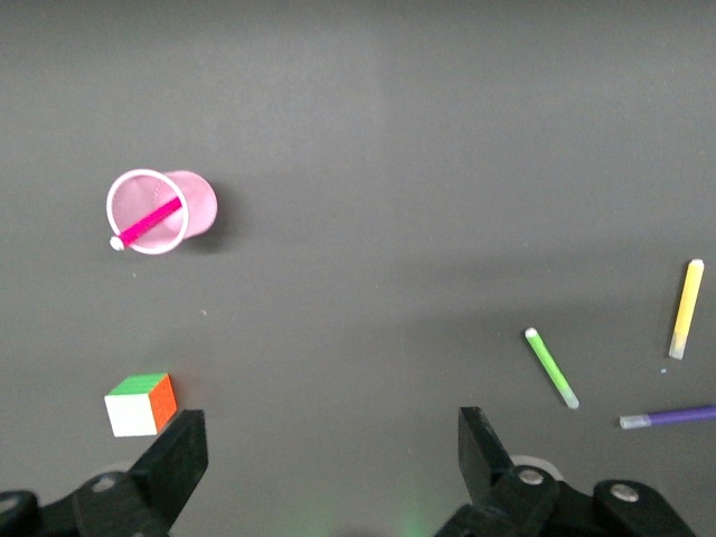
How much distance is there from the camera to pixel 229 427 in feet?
2.10

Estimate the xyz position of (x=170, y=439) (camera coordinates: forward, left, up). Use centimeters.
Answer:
(12.8, 5.7, -4.9)

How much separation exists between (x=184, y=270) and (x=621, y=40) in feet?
1.97

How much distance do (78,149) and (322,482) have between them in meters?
0.57

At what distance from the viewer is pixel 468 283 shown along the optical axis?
0.57m

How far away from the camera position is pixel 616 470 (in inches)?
24.71

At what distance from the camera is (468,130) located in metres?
0.52

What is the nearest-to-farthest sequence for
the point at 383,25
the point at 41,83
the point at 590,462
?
the point at 383,25 → the point at 41,83 → the point at 590,462

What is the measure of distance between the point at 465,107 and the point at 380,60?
11.4cm

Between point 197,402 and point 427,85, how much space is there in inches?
21.00

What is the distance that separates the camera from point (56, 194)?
0.56 metres

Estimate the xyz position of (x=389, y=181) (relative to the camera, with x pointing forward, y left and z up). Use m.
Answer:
(0.538, -0.035, 0.114)

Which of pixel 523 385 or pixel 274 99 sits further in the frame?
pixel 523 385

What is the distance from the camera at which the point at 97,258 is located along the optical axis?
22.92 inches

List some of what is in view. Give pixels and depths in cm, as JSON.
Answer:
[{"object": "colour-faced puzzle cube", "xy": [142, 403], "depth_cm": 56.9}]

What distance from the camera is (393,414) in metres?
0.62

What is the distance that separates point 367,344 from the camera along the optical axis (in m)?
0.60

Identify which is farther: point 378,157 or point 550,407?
point 550,407
